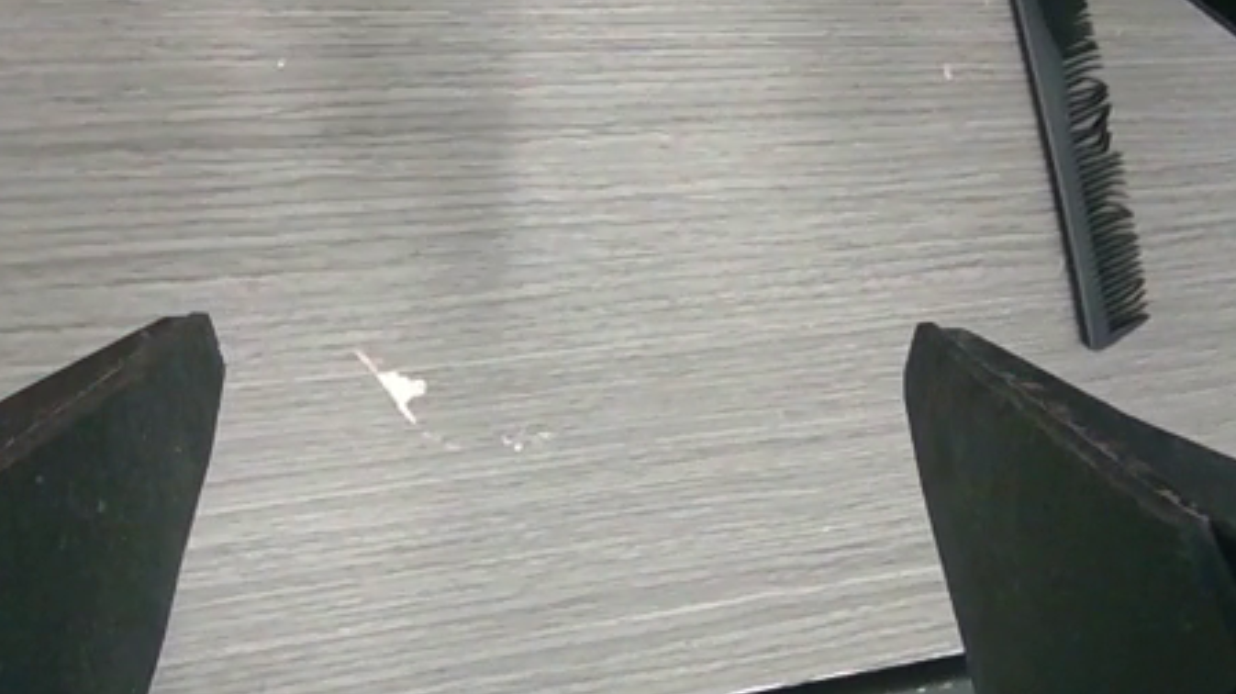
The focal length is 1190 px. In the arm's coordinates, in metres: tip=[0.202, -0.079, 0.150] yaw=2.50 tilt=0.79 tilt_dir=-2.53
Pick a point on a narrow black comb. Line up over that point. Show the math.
Narrow black comb: pixel (1102, 232)
Going straight down, the gripper lands at: (382, 198)
Offset right in the picture ≈ 0.207 m
Offset up in the picture ≈ -0.018 m
Picture right, in the arm's axes = (cos(yaw), sin(yaw)) = (cos(2.50), sin(2.50)) = (-0.801, 0.598)
Picture up, in the arm's axes = (-sin(yaw), cos(yaw)) = (-0.598, -0.801)
Move = offset right × picture right + offset up × picture up = 0.207 × (-0.801, 0.598) + (-0.018) × (-0.598, -0.801) = (-0.155, 0.138) m
New position = tip + move = (0.202, -0.079) + (-0.155, 0.138) = (0.047, 0.059) m
Length of the move = √((-0.155)² + 0.138²) = 0.208 m
Lined up already (within 0.02 m)? 0.208 ≥ 0.02, so no
